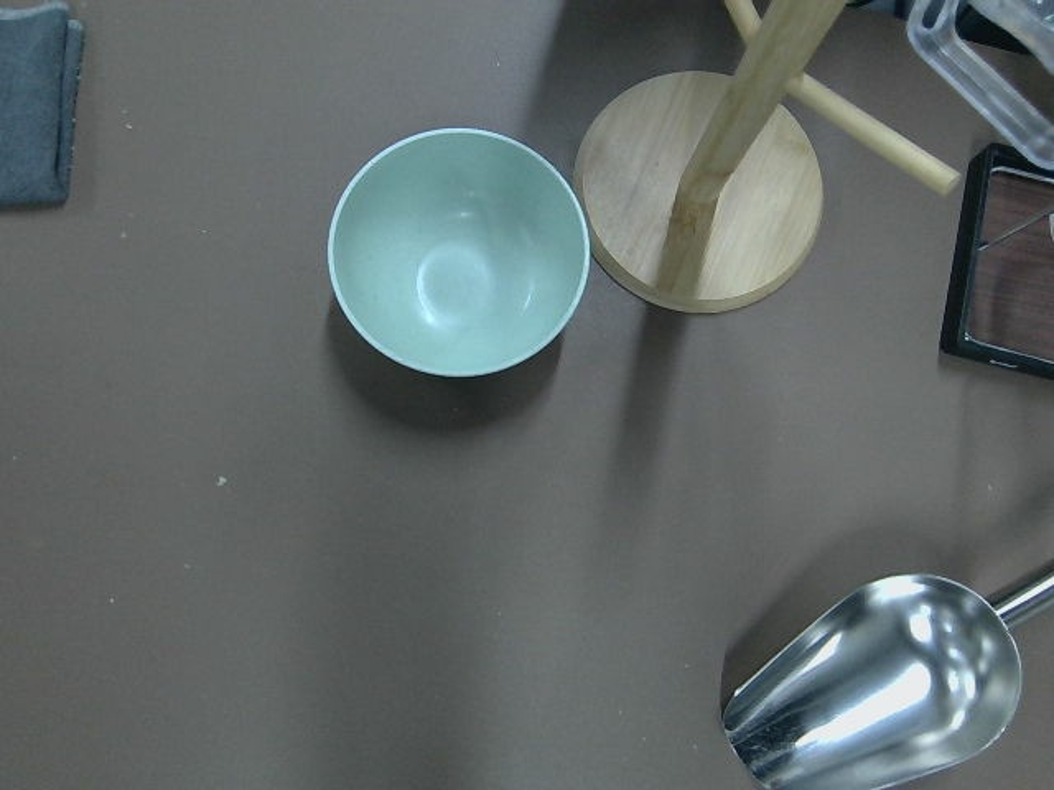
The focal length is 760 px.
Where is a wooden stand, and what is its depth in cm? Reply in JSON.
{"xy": [697, 173], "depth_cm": 41.9}
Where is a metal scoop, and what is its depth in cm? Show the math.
Position in the image: (901, 682)
Edges: (736, 691), (1019, 674)
Apparent span = sqrt((1019 - 736)**2 + (691 - 674)**2) = 284 px
True span ~ 13.7 cm
Depth = focal length * true span / apparent span = 760 * 13.7 / 284 = 36.7 cm
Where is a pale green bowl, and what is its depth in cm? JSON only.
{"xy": [458, 237], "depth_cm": 43.9}
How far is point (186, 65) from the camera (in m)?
0.46
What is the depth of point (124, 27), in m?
0.47
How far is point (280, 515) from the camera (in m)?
0.42
